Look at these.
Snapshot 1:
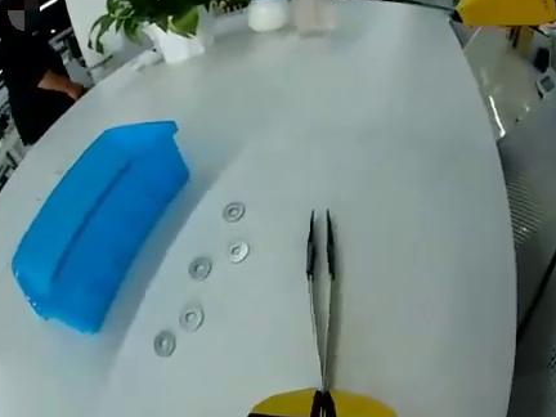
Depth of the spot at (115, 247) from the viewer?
6.6 in
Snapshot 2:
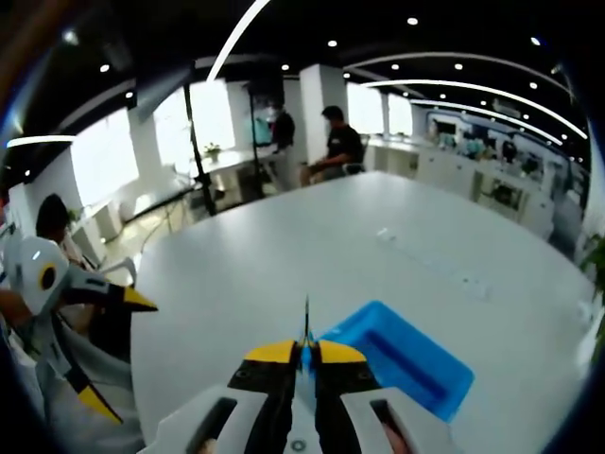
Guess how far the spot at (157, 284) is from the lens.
14.3 in
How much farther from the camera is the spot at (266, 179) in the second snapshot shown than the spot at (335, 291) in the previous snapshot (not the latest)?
76.6 in
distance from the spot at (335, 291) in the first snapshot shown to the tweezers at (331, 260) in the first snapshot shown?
0.7 in
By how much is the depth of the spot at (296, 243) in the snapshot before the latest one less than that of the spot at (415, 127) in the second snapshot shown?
170.5 in
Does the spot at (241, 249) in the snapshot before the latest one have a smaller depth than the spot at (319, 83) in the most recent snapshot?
yes
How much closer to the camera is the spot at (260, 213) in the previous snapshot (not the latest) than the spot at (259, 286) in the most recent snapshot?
6.4 in
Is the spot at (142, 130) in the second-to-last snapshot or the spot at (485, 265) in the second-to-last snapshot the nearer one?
the spot at (485, 265) in the second-to-last snapshot
